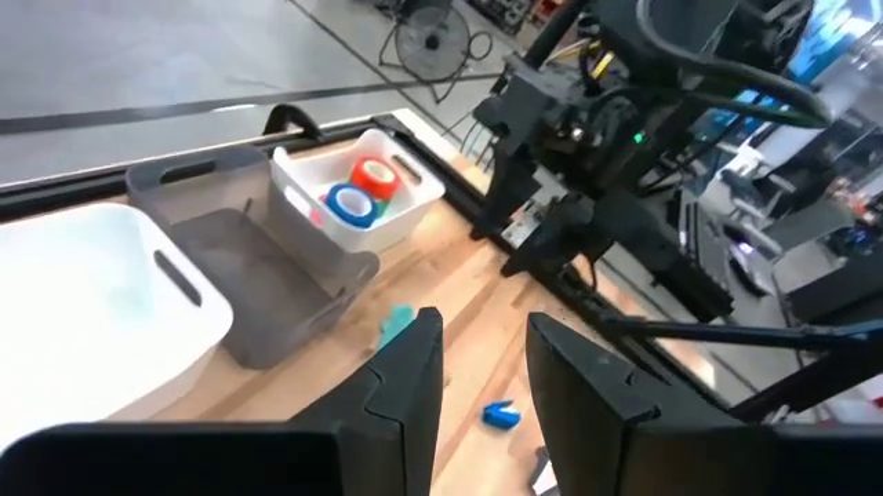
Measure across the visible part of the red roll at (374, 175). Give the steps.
Actual span ≈ 6.7 cm
Endpoints: (355, 163), (396, 190)
Apparent span = √((396 − 355)² + (190 − 163)²) = 49 px
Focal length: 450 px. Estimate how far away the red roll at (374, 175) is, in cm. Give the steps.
Distance = focal length × actual span ÷ apparent span = 450 × 6.7 ÷ 49 = 61.5 cm
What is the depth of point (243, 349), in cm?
40.5
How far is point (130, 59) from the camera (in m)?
2.093
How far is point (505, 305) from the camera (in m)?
0.638
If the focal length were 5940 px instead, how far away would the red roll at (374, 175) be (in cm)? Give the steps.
Distance = focal length × actual span ÷ apparent span = 5940 × 6.7 ÷ 49 = 812.2 cm
